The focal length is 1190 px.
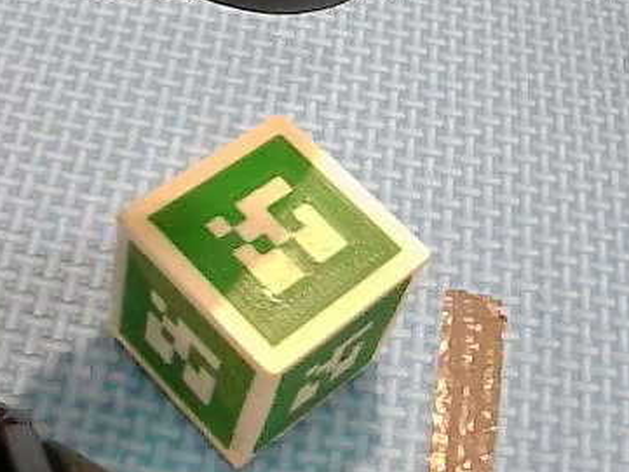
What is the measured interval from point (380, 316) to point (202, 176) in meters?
0.03

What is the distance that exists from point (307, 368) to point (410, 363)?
38mm

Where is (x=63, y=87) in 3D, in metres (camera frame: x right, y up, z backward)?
(-0.048, 0.029, -0.224)

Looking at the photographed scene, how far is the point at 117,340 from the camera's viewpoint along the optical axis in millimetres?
195

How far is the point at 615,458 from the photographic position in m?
0.20

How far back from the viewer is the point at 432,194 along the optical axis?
22.5 centimetres

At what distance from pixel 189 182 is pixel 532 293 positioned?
0.07 meters

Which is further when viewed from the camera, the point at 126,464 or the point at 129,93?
the point at 129,93

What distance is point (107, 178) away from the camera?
213mm

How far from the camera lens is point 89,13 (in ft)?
0.77

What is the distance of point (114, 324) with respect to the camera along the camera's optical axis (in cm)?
19.1

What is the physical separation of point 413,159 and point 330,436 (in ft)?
0.21

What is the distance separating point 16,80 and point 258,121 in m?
0.05

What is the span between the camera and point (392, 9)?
0.830ft

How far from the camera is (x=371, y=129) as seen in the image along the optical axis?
0.23 m

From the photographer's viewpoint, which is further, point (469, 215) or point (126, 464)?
point (469, 215)

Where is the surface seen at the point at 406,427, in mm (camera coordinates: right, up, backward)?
(16, -32, -195)

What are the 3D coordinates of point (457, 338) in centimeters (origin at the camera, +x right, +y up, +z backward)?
(2.6, -1.8, -20.7)

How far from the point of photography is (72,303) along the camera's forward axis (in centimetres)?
19.7

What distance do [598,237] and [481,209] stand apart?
2.5cm

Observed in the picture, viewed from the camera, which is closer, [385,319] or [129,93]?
[385,319]
